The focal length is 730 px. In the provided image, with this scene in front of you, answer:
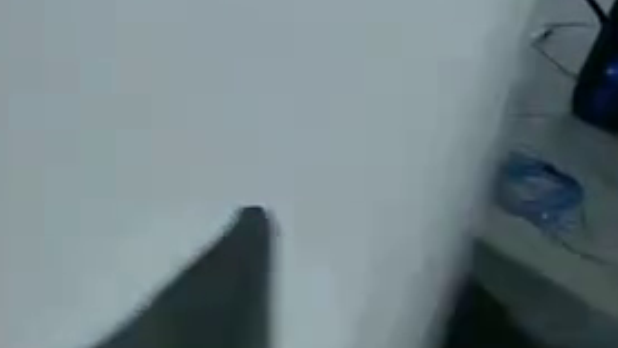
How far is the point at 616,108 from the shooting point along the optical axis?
233.2 cm

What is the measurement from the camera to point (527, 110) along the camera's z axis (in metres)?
2.340

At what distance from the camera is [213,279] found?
79 millimetres

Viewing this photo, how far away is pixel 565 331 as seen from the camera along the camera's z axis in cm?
6.9

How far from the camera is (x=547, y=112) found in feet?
7.775

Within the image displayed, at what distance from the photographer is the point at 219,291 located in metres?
0.075

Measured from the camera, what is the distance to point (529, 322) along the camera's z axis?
0.233 ft

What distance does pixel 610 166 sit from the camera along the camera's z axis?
2.179m

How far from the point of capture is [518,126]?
2246mm
